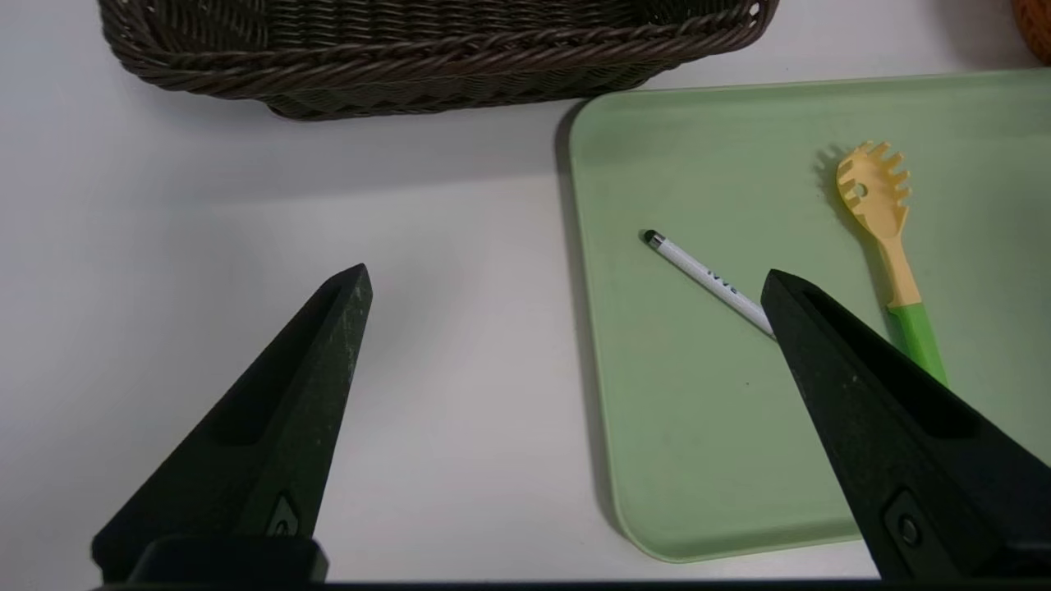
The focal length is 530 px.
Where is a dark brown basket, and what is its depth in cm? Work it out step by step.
Position in the image: (428, 57)
Edges: (120, 60), (692, 60)
Apparent size = 692 − 120 = 572 px
Physical size ≈ 25.0 cm
Distance = focal length × physical size / apparent size = 530 × 25.0 / 572 = 23.2 cm
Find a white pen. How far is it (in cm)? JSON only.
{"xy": [709, 281], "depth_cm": 30.6}
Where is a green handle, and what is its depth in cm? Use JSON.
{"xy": [920, 338], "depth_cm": 30.0}
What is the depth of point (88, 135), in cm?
31.0
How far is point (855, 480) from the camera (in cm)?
9.1
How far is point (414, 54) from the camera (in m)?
0.223
